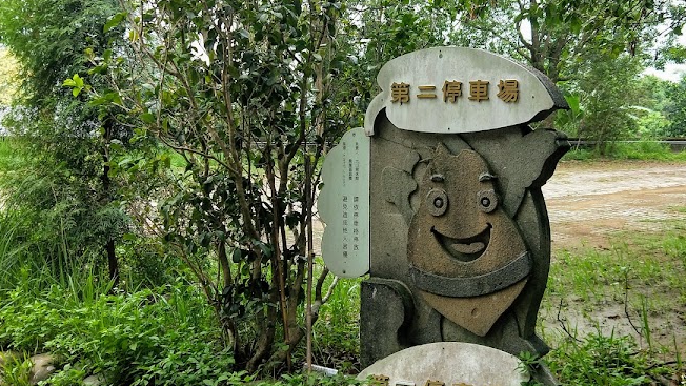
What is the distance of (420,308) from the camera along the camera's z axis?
3592mm

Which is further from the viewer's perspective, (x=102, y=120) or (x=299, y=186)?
(x=102, y=120)

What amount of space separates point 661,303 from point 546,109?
2.96 metres

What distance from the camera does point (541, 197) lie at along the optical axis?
3.33 metres

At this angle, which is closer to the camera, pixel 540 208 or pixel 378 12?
pixel 540 208

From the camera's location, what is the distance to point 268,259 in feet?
13.0

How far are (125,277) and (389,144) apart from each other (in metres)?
2.92

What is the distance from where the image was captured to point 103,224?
17.8 feet

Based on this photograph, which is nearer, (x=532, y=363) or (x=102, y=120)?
(x=532, y=363)

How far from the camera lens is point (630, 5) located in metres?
4.90

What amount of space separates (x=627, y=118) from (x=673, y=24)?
49.5 ft

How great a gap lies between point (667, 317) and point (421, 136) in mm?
2689

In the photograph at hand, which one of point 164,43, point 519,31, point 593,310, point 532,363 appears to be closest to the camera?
point 532,363

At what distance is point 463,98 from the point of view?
132 inches

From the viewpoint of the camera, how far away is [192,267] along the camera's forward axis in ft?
13.2

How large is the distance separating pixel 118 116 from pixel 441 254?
6.29 ft

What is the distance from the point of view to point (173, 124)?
3.96 m

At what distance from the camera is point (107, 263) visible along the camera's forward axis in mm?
5703

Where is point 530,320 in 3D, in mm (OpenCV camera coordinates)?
(869, 588, 3306)

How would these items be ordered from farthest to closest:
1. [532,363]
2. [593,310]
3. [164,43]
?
[593,310] > [164,43] > [532,363]

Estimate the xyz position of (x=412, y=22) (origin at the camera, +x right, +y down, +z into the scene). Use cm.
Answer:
(40, -98, 410)

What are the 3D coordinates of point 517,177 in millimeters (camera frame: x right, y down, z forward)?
(794, -72, 3246)

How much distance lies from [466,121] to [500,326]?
972 mm
